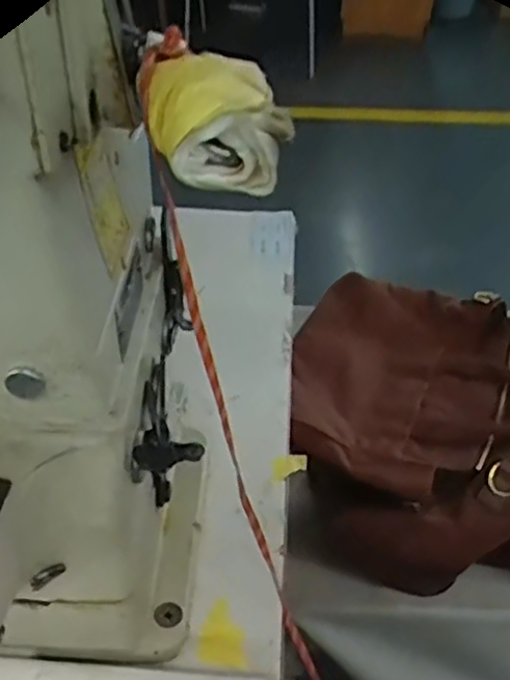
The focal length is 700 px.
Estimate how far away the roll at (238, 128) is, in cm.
20.8
